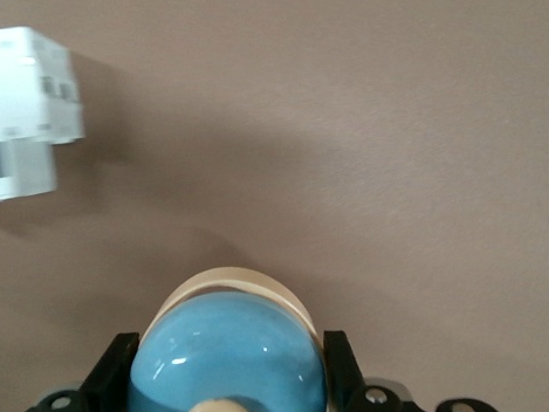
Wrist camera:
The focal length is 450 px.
**Question:** depth of pixel (510,180)
a) 0.11 metres b) 0.21 metres
**Answer:** b) 0.21 metres

**Question:** Which object lies further away from the lens, the blue bell at pixel (230,372) or pixel (4,19)?
a) pixel (4,19) b) the blue bell at pixel (230,372)
**Answer:** a) pixel (4,19)

**Question:** From the camera, how far is pixel (344,269)?
a) 0.21 metres b) 0.10 metres
**Answer:** a) 0.21 metres

**Question:** Find the distance between pixel (487,200) and the camera.
a) 0.21 metres b) 0.41 metres
**Answer:** a) 0.21 metres

**Question:** Estimate the extra distance from the camera to pixel (348,16) compared with pixel (157,390).
a) 0.08 metres b) 0.04 metres
**Answer:** a) 0.08 metres

**Question:** How far does the camera sit from pixel (392,235)?
a) 0.38 metres b) 0.70 metres c) 0.21 metres d) 0.11 metres
**Answer:** c) 0.21 metres

**Question:** distance the blue bell at pixel (230,372) and pixel (487,200)
a) 0.29 metres b) 0.15 metres
**Answer:** b) 0.15 metres

